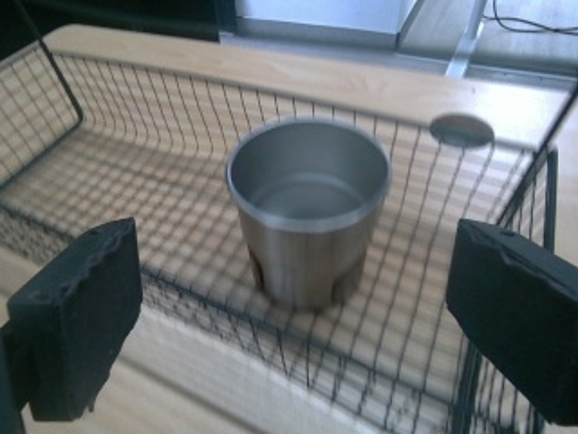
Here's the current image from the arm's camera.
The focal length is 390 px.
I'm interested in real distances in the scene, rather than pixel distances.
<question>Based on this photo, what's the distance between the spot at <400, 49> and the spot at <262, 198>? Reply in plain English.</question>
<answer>The 3D distance between the spot at <400, 49> and the spot at <262, 198> comes to 1734 millimeters.</answer>
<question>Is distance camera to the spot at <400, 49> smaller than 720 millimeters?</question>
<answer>no</answer>
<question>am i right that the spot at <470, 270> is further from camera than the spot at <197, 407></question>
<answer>no</answer>
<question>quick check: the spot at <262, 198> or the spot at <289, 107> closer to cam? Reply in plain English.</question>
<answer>Looking at the spot at <262, 198> and the spot at <289, 107>, the camera sits closer to the spot at <262, 198>.</answer>
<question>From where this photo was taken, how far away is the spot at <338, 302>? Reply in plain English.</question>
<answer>The distance between the lens and the spot at <338, 302> is 232 millimeters.</answer>
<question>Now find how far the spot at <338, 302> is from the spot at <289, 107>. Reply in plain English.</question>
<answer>Going straight from the spot at <289, 107> to the spot at <338, 302> covers 210 millimeters.</answer>
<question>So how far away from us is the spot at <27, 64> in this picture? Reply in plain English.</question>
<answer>The spot at <27, 64> is at a depth of 472 millimeters.</answer>
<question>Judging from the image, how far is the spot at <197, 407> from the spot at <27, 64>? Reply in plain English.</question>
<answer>Measured point to point, the spot at <197, 407> and the spot at <27, 64> are 492 millimeters apart.</answer>
